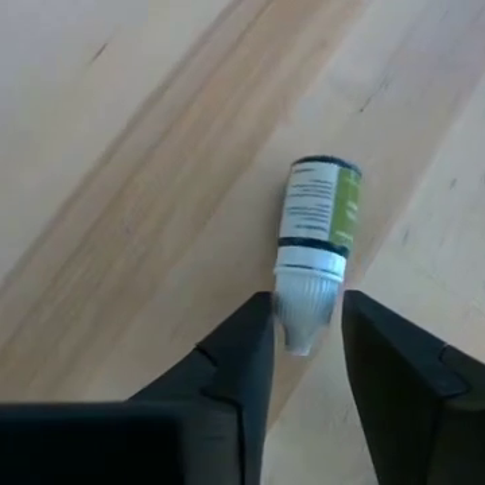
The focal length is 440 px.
Is the small green-labelled bottle less than 1.1 cm from the gripper's fingertips? Format: JSON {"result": false}
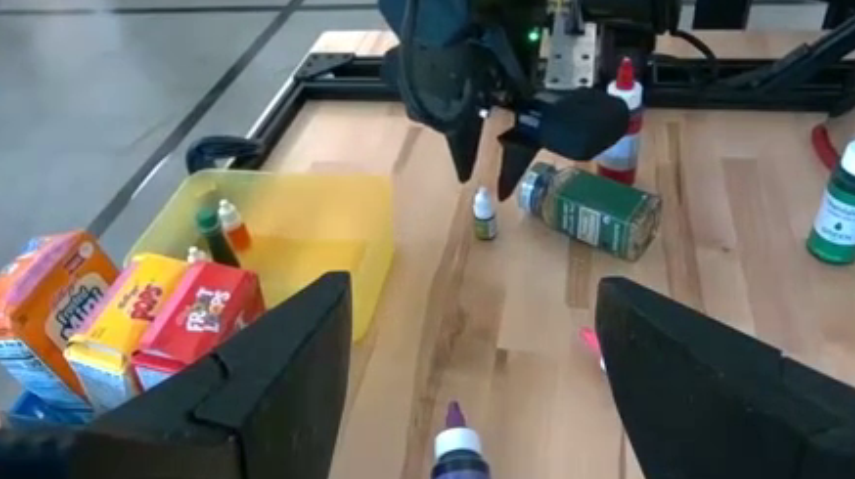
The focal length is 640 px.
Is the purple-capped bottle located at 456,468 less than 17 cm from the gripper's fingertips? Format: JSON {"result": false}
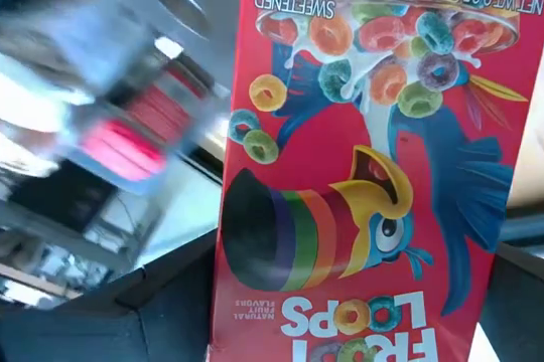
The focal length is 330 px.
Is the red cereal box located at 377,190 less than 5 cm from the gripper's fingertips? Format: JSON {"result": true}
